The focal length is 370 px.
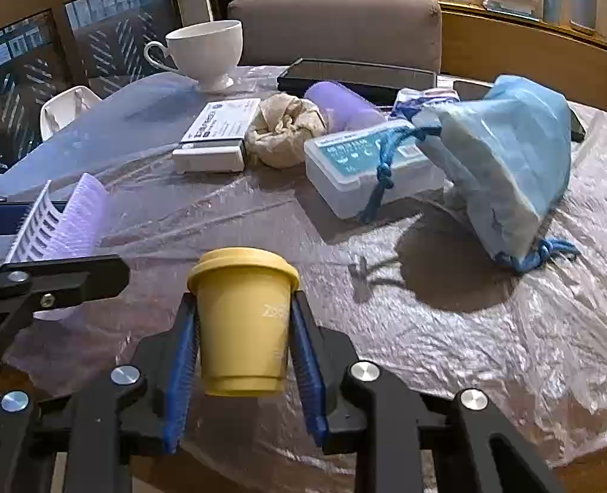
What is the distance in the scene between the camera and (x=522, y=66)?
4.072 ft

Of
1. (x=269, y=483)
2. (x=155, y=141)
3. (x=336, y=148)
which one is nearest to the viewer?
(x=269, y=483)

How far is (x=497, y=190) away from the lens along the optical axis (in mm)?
155

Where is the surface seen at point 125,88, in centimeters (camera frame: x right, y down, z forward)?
(-24.2, -21.9, 43.3)

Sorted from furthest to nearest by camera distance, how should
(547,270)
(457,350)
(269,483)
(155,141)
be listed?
(155,141) > (547,270) > (457,350) > (269,483)

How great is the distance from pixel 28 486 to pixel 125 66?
1642mm

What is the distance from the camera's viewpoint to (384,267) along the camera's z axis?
0.590 feet

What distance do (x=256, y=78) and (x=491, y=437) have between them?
0.411 metres

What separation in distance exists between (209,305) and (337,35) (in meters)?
1.489

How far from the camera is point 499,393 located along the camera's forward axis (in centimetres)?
12.6

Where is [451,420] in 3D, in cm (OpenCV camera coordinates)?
(3.5, 3.9, 7.2)

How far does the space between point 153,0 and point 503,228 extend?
1.737 m

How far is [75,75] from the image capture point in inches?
40.27

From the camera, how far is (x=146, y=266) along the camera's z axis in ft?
0.612

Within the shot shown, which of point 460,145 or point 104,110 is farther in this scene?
point 104,110

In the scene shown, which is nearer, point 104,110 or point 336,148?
point 336,148

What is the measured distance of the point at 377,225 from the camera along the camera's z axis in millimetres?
202

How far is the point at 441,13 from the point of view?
1228 millimetres

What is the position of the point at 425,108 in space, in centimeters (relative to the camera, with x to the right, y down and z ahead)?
(6.4, -6.8, 17.2)

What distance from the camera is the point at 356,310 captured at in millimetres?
163

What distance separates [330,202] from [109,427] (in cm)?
17.3

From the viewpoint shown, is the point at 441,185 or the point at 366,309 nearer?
the point at 366,309

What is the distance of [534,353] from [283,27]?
1.559 metres
